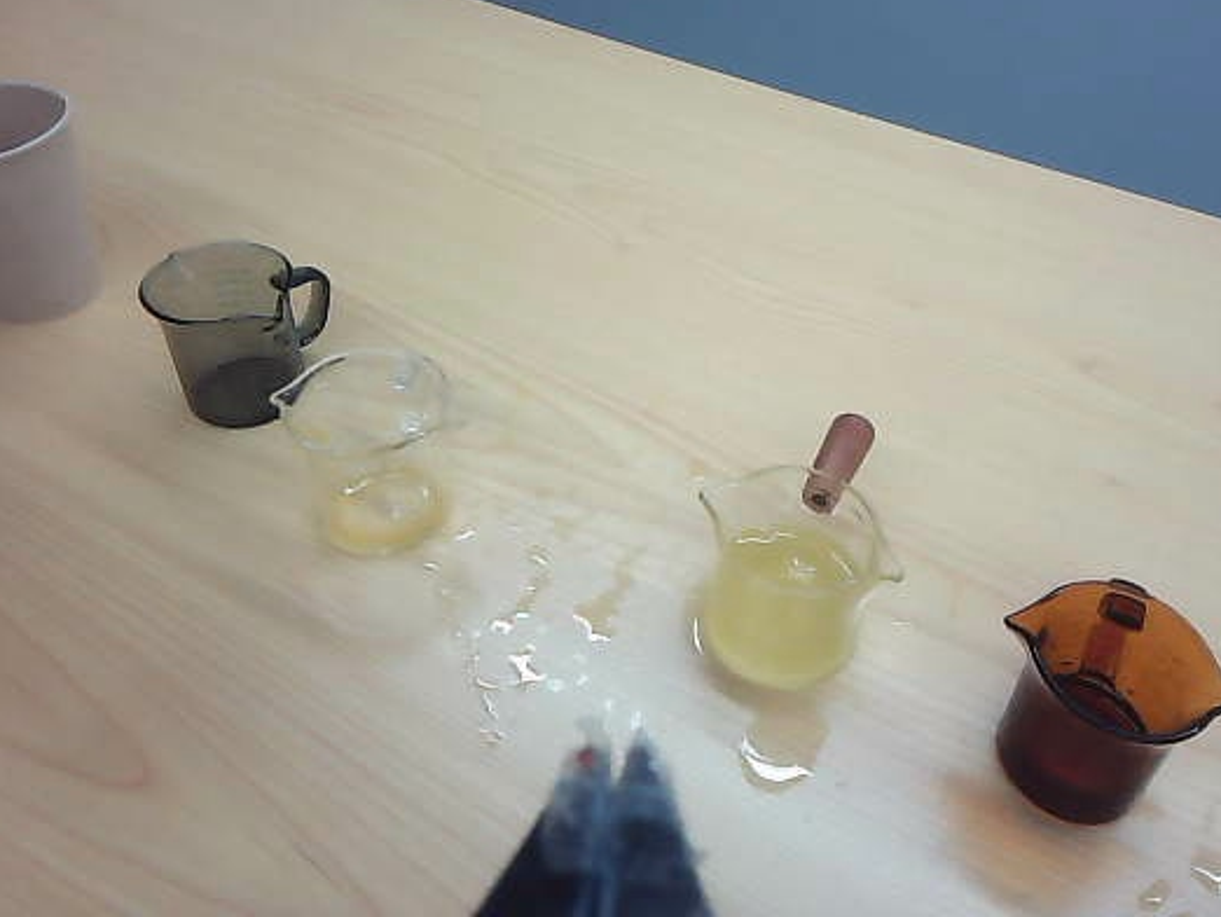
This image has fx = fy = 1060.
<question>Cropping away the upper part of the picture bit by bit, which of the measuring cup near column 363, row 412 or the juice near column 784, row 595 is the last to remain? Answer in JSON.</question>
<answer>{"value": "the juice"}</answer>
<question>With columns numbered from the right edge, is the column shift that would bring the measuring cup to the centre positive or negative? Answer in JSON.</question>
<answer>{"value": "negative"}</answer>
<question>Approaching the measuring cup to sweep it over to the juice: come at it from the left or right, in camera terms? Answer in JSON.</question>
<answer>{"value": "left"}</answer>
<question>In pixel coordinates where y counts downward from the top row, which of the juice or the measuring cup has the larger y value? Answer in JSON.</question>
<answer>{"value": "the juice"}</answer>
